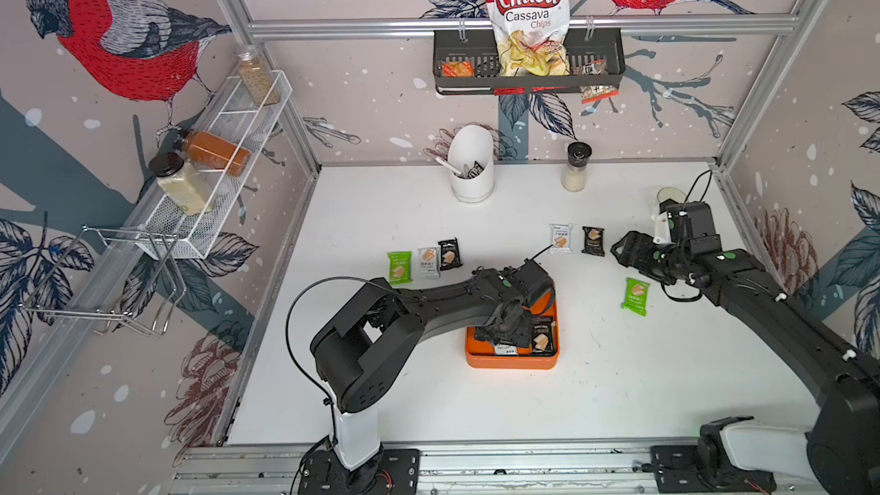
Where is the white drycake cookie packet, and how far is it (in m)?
(562, 233), 1.061 m
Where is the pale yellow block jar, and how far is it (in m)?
(178, 178), 0.656 m
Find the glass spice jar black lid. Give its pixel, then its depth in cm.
(575, 176), 113.5 cm
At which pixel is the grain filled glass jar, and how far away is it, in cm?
(264, 91), 86.4 cm
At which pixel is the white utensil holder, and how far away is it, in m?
(471, 148), 1.092 m
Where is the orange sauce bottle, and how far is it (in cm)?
(207, 148), 73.1 cm
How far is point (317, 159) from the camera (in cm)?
124.8
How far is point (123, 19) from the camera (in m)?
0.67
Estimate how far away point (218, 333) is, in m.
0.87
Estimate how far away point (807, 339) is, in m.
0.48
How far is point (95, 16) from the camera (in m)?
0.62
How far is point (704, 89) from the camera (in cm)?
112.2
